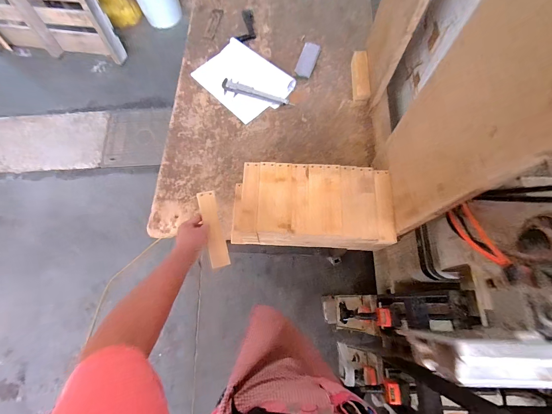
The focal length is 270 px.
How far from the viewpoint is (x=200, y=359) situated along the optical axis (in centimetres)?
122.3

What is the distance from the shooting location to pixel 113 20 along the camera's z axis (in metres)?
1.93

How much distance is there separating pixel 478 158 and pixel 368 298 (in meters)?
0.71

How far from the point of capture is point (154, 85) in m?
2.12

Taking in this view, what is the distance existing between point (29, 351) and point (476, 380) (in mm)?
1931

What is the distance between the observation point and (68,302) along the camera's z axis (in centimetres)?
153.9

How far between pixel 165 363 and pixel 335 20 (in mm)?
1658

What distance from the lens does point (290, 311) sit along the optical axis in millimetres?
1285

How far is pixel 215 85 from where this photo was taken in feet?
3.18

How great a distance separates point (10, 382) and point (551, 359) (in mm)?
1977

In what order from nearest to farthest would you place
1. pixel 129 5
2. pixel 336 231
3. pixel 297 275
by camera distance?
pixel 336 231 < pixel 297 275 < pixel 129 5

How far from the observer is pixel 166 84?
2.14 m

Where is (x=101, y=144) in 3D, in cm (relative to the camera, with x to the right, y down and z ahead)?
(-115.3, -40.9, 178.2)

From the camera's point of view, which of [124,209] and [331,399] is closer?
[331,399]

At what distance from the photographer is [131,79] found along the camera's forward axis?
2.04 meters

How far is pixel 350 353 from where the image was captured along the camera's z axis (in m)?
1.02

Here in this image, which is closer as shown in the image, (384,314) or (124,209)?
(384,314)

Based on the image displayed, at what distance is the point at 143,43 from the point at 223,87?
150.7 centimetres

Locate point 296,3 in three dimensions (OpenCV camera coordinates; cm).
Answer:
(7.9, -79.3, 105.5)

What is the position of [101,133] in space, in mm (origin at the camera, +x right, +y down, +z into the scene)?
(-1169, -495, 1808)

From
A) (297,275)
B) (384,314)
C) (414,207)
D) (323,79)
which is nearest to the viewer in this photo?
(414,207)

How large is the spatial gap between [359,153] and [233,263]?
846 millimetres

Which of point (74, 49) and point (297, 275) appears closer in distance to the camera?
point (297, 275)
